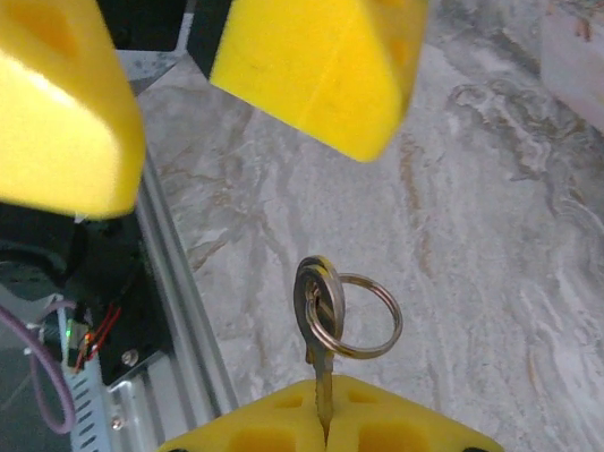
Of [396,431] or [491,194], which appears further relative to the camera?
[491,194]

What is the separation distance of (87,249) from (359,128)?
0.347 metres

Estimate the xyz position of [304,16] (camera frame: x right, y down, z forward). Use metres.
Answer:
(0.001, -0.041, 0.087)

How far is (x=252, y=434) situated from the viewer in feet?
0.234

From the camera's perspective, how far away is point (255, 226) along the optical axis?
39.0 centimetres

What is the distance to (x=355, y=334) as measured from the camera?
0.307m

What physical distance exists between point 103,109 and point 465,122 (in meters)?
0.336

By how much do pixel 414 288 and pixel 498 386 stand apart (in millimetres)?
81

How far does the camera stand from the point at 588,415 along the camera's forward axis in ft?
0.747

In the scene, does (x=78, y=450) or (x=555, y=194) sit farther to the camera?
(x=78, y=450)

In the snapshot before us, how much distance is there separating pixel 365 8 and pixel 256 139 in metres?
0.366

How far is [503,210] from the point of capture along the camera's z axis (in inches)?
11.67

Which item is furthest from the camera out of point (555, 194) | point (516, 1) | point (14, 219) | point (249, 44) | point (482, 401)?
point (516, 1)

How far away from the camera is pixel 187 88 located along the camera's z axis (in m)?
0.528

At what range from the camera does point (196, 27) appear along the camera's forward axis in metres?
0.120

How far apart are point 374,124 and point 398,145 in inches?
11.37

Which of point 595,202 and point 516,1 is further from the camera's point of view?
point 516,1

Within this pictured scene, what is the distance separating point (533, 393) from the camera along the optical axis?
0.244 metres

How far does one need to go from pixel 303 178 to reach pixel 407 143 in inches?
3.69

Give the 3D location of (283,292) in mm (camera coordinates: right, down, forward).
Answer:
(-14, 52, 348)

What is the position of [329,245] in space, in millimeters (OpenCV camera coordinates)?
(22, 15, 347)

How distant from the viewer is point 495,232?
292 millimetres

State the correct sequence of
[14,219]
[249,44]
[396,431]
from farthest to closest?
1. [14,219]
2. [249,44]
3. [396,431]
